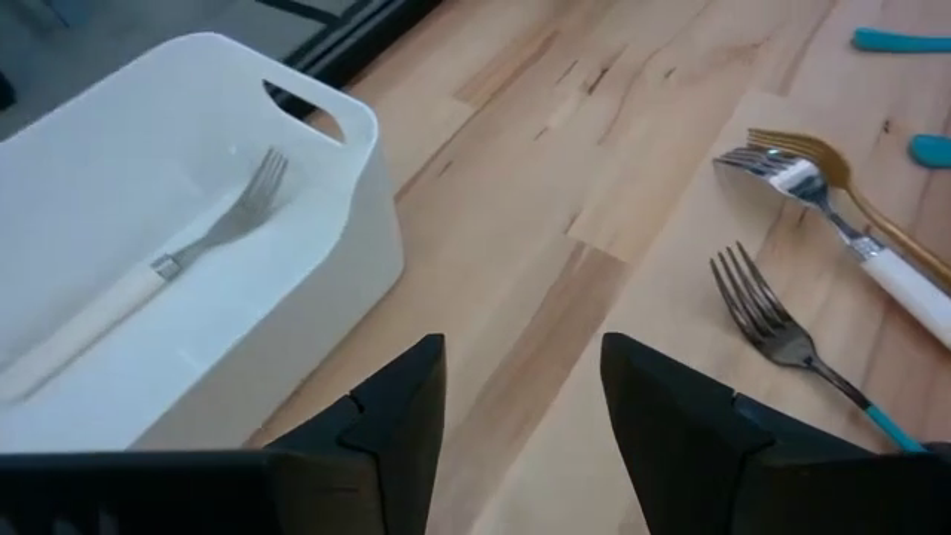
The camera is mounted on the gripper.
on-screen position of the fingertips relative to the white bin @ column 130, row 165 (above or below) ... Below
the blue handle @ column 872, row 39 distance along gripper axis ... 220mm
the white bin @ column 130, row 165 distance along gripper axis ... 136mm
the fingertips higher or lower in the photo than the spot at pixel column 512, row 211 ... Lower
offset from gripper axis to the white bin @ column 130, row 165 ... Left: 180mm; up: 25mm
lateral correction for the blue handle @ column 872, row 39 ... Right
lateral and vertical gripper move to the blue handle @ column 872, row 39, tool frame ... Right: 224mm; up: 89mm
